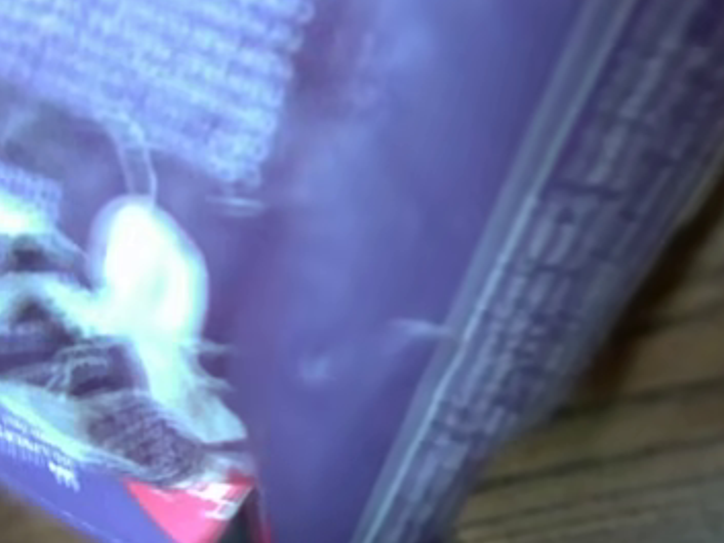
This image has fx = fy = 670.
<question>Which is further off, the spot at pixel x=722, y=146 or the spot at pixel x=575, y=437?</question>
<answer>the spot at pixel x=575, y=437</answer>
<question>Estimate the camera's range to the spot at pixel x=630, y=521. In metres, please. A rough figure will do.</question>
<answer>0.11 m</answer>
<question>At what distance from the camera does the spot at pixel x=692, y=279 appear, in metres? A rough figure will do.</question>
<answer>0.09 m</answer>
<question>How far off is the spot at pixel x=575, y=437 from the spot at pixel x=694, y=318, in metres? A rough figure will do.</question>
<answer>0.03 m</answer>
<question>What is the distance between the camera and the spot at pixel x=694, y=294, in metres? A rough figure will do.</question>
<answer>0.09 m</answer>
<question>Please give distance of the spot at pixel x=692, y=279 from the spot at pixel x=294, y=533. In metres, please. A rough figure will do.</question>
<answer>0.06 m</answer>
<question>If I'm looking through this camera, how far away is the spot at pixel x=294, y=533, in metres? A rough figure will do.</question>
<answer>0.08 m</answer>
